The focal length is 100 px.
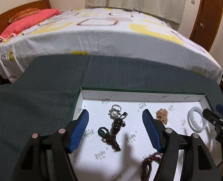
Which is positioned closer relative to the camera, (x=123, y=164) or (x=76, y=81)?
(x=123, y=164)

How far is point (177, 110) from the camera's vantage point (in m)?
0.19

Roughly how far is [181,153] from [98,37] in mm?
420

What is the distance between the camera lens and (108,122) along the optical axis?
0.17 metres

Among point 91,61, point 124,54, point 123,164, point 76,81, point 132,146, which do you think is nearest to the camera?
point 123,164

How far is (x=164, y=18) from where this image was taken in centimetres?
112.7

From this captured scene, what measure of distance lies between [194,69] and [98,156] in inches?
19.88

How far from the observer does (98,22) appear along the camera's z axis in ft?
1.37

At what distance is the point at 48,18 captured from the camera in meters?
0.73

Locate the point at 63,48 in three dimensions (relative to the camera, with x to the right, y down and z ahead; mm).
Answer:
(-202, -172, 353)

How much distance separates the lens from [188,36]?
1.34 metres

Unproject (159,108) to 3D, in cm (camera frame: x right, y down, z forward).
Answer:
(10.3, 3.9, 19.3)

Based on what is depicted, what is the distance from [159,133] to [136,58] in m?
0.33

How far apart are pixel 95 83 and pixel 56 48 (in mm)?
270

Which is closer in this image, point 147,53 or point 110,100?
point 110,100

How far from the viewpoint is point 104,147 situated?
14.2cm

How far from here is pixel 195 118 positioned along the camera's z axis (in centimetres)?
17.3
